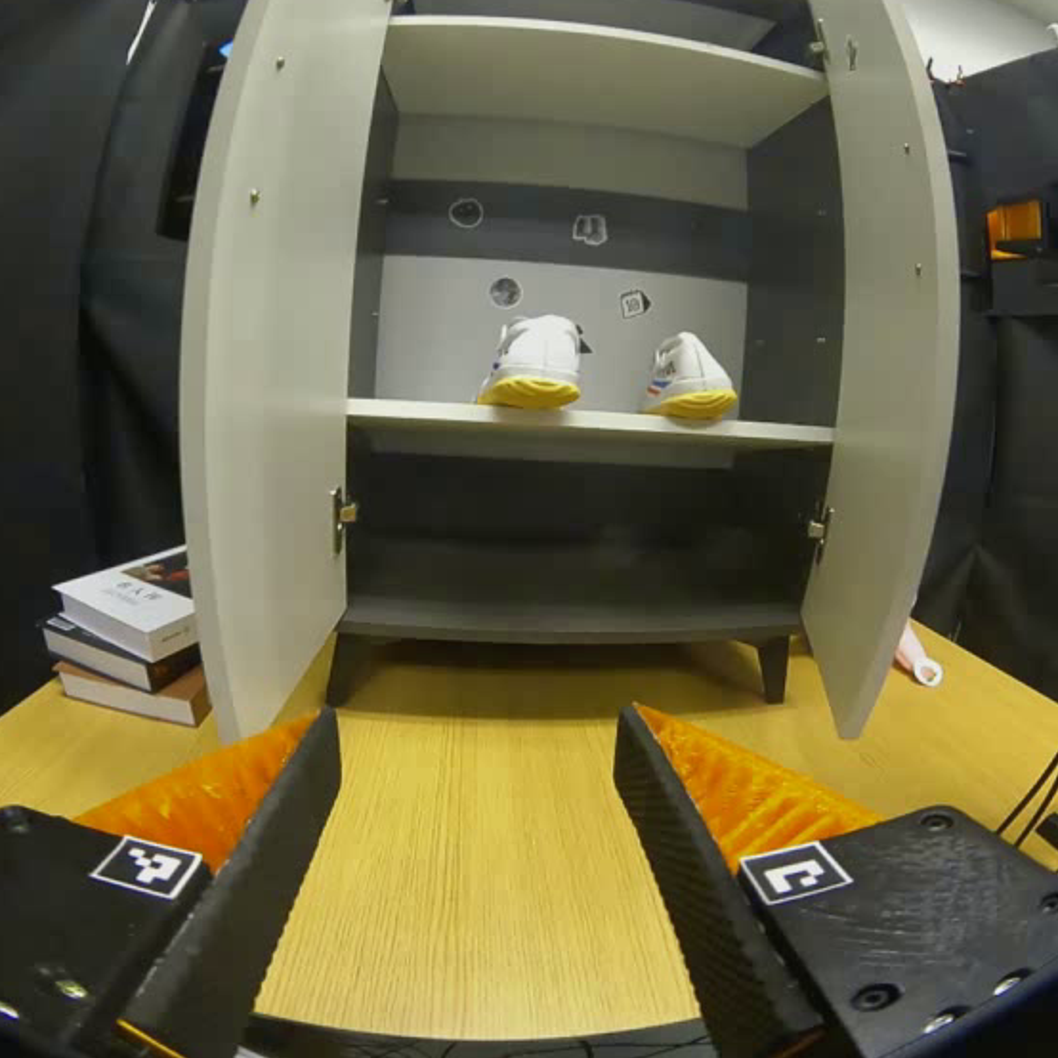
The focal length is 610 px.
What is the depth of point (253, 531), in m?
0.307
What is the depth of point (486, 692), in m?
0.577
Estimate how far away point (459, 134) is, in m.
0.654
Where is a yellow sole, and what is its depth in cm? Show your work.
Position in the image: (520, 392)
Endpoints: (484, 392), (579, 392)
Apparent span = 579 - 484 = 95 px
Actual span ≈ 7.3 cm
Distance from the camera = focal length × actual span / apparent span = 610 × 7.3 / 95 = 46.9 cm
